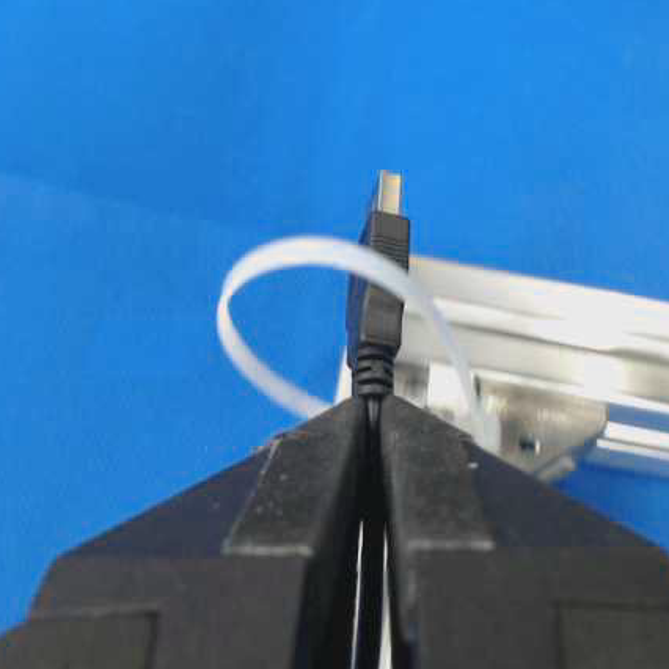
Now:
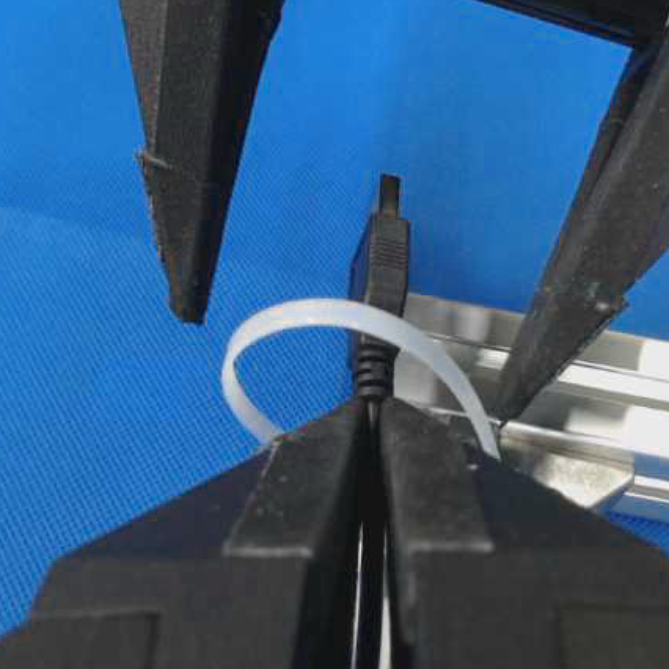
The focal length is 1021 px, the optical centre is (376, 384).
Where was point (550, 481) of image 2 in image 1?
[528, 430]
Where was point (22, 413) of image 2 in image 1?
[25, 368]
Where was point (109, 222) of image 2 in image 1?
[108, 189]
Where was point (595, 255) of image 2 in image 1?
moved
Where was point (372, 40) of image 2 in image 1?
[363, 18]
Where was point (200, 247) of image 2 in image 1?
moved
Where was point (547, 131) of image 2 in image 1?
[531, 105]
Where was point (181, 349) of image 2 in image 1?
[177, 309]
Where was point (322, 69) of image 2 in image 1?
[315, 46]
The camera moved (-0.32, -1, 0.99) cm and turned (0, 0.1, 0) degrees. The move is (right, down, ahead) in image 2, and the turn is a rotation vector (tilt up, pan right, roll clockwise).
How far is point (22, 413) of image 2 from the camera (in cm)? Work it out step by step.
In image 1: (25, 368)
Lens distortion: small
Corrected for the turn = (25, 368) rotated by (0, -0.1, 0) degrees = (23, 368)
Shift in y = 368 - 413 = -45 px
Pixels from centre = 368 - 384 = -16 px
Depth = (focal length * move down - pixels from centre * move ahead) / shift = (1021 * (-1) - (-16) * 0.99) / (-45) = (-1021 - (-15.84)) / (-45) = -1005.16 / (-45) = 22.3 cm
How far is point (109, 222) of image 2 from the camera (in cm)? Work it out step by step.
In image 1: (108, 189)
Lens distortion: small
Corrected for the turn = (108, 189) rotated by (0, -0.1, 0) degrees = (106, 189)
Shift in y = 189 - 222 = -33 px
Pixels from centre = 189 - 384 = -195 px
Depth = (focal length * move down - pixels from centre * move ahead) / shift = (1021 * (-1) - (-195) * 0.99) / (-33) = (-1021 - (-193.05)) / (-33) = -827.95 / (-33) = 25.1 cm
